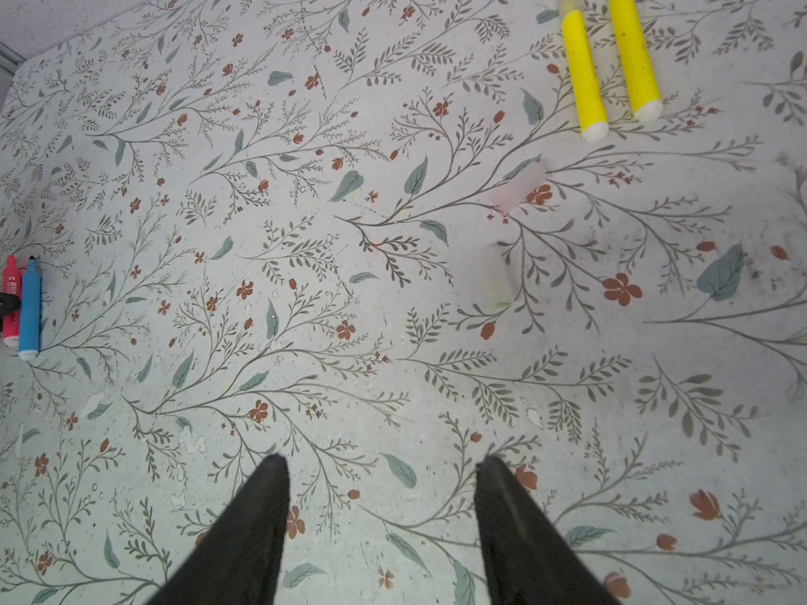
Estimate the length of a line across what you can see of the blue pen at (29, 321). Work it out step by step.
True size ≈ 12.1 cm
Opposite edges: (28, 361), (31, 257)
Size in pixels = √((31 − 28)² + (361 − 257)²) = 104 px
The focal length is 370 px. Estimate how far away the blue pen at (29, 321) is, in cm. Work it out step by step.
Distance = focal length × true size / size in pixels = 370 × 12.1 / 104 = 43.0 cm
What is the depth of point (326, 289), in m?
0.289
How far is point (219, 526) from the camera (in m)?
0.069
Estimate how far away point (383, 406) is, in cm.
24.7
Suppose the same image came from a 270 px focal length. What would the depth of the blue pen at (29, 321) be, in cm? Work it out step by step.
Distance = focal length × true size / size in pixels = 270 × 12.1 / 104 = 31.4 cm
